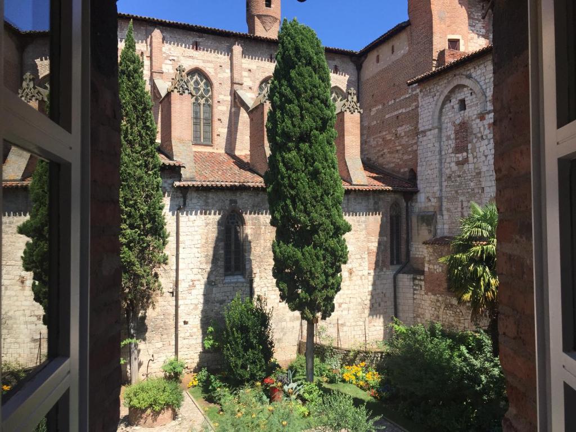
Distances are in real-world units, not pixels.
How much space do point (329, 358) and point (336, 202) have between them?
4.98m

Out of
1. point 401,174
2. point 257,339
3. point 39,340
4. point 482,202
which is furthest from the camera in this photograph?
point 401,174

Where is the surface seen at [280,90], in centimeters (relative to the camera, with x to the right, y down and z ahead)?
(-21, -366, 1252)

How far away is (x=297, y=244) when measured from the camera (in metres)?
12.2

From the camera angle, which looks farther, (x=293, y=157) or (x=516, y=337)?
(x=293, y=157)

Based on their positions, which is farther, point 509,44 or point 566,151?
point 509,44

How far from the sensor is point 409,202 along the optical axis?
1681 centimetres

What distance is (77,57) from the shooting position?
1.70 meters

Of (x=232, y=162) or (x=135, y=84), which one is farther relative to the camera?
(x=232, y=162)

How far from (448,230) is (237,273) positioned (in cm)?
754

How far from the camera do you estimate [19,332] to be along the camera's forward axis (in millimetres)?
1261

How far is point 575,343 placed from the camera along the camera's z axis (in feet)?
4.91

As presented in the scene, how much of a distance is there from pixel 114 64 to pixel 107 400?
185 centimetres

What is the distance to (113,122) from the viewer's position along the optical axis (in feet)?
8.14

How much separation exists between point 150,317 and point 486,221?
967 centimetres

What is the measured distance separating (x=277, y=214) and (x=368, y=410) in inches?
221

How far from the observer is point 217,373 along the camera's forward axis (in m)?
13.1

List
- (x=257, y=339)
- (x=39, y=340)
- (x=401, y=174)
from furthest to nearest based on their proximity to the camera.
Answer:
(x=401, y=174) → (x=257, y=339) → (x=39, y=340)

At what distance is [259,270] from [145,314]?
3.79m

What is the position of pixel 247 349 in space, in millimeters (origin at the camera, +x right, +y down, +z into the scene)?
(-1091, 3608, 11609)

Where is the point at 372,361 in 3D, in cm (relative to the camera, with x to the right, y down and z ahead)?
(261, 449, 1322)

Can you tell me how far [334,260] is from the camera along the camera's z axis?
12.3 meters

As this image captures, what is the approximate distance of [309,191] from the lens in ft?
39.2
